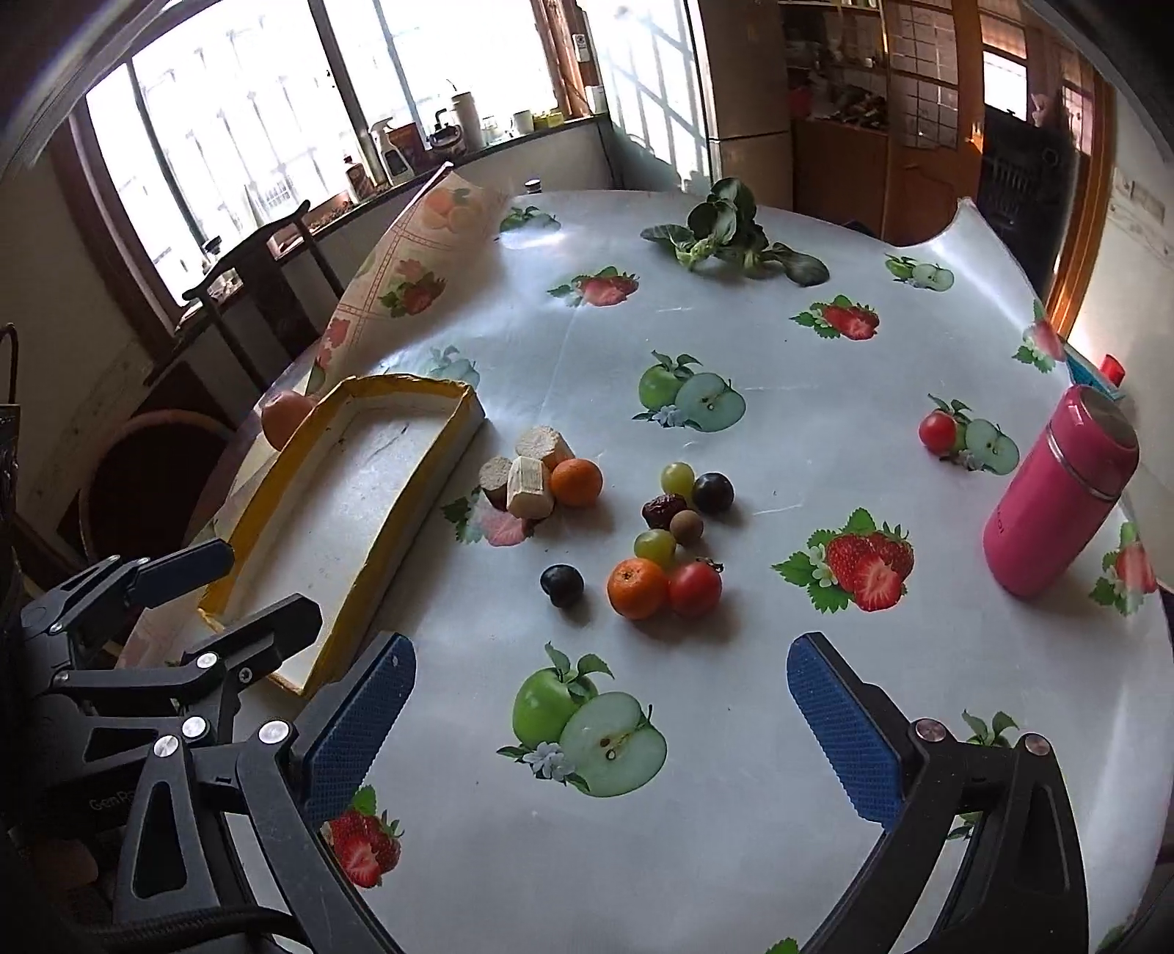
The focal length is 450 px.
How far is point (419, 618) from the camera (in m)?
0.295
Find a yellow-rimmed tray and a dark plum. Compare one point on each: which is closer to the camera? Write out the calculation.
Yellow-rimmed tray: pixel (412, 478), depth ≈ 32.0 cm
Dark plum: pixel (562, 584), depth ≈ 27.0 cm
Comparison: 27.0 < 32.0
Closer to the camera: dark plum
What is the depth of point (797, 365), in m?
0.356
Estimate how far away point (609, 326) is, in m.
0.414
